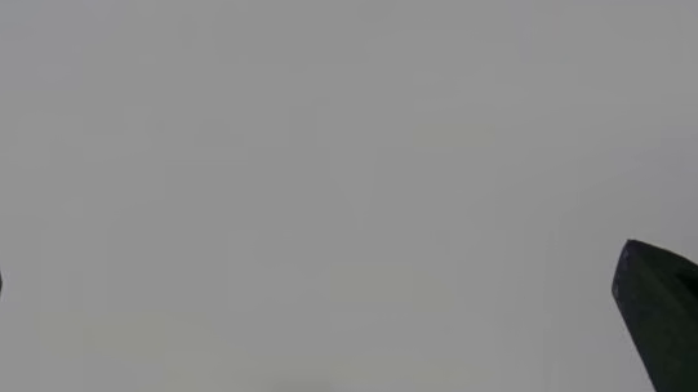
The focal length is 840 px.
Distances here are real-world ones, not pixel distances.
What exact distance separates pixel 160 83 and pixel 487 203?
0.376 ft

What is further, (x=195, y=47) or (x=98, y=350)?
(x=195, y=47)

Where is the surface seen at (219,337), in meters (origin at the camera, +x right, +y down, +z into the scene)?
(-0.034, 0.037, 0.215)

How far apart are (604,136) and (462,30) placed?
6.4cm

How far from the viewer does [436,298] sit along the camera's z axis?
227 mm

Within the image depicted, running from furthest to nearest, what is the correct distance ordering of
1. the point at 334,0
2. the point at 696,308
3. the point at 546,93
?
the point at 334,0
the point at 546,93
the point at 696,308

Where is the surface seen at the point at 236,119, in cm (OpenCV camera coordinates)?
(-3.7, -2.4, 27.0)

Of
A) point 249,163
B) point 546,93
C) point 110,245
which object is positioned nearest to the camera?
point 110,245

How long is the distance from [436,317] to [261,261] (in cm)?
5.1

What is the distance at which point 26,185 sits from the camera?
247mm

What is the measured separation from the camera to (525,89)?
28.3 centimetres

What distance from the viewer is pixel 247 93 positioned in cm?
27.7

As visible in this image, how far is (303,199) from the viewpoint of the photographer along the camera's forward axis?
0.814 feet

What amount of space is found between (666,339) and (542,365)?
105mm

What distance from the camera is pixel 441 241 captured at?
0.24 metres

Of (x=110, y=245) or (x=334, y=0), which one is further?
(x=334, y=0)

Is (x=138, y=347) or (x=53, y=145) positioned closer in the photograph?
(x=138, y=347)

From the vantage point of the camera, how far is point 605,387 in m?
0.21

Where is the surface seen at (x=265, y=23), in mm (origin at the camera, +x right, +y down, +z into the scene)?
(-31, -60, 302)

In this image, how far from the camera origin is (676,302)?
109 mm

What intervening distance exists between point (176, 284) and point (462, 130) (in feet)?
0.34

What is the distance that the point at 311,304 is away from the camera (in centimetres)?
22.3

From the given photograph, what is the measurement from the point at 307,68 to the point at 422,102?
1.60 inches
